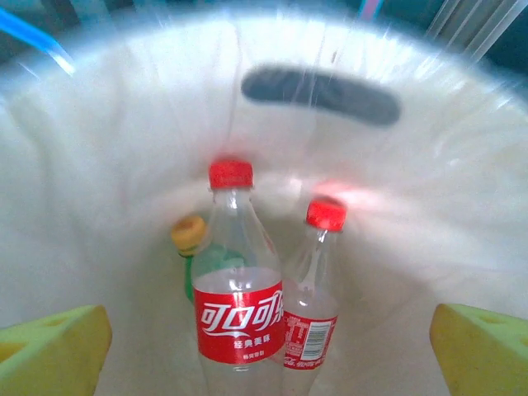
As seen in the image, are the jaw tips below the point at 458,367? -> No.
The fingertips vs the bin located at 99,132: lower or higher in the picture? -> The fingertips are lower in the picture.
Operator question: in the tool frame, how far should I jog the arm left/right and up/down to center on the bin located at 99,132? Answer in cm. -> To center the bin located at 99,132 on the tool axis, the gripper moves 7.9 centimetres left and 3.5 centimetres up.
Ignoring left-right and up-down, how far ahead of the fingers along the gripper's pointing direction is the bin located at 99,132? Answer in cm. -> Roughly 8.0 centimetres ahead of the tips.
